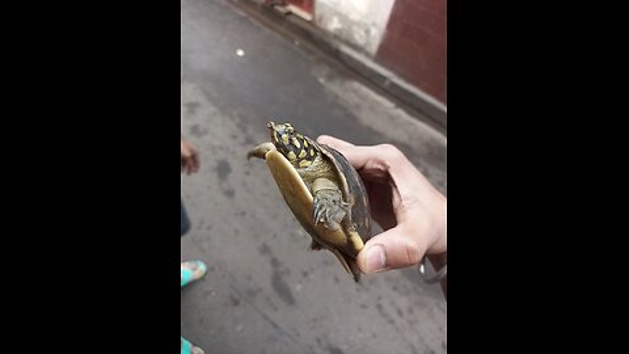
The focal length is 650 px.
At its longest, the turtle near 320,192 measures roughly 5.7 in.
The turtle near 320,192 sits 20.3 in from the camera.
